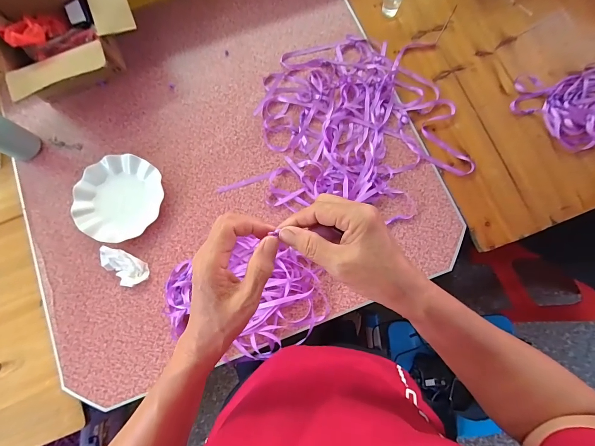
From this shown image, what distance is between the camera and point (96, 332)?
23.83 inches

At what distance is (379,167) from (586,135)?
0.44 metres

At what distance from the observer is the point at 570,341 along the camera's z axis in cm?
127.0

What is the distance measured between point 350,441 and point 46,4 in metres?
0.91

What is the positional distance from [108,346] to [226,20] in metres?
0.76

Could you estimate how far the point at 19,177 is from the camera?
676 mm

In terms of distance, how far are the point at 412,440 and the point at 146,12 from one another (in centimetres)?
92.3

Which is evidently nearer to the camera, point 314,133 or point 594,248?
point 314,133

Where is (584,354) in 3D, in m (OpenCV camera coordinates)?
(1.177, 0.542, 1.262)

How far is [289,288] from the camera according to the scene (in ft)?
1.97

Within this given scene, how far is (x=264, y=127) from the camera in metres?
0.68

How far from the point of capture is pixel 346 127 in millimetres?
672

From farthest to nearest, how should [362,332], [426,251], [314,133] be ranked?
[362,332]
[314,133]
[426,251]

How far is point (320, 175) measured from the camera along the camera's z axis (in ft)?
2.10

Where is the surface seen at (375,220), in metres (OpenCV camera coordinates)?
(0.065, -0.002, 0.259)

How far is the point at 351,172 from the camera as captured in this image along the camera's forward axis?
0.64 metres

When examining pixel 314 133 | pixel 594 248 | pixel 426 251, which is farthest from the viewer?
pixel 594 248

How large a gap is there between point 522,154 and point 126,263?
2.815 ft

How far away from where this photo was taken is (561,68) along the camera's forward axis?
2.283 feet

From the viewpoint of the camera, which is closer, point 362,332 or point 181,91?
point 181,91

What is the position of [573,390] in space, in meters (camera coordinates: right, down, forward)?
(0.244, 0.148, 0.272)

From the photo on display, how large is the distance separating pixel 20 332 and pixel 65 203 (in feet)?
0.94

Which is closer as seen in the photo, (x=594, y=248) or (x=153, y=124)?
(x=153, y=124)
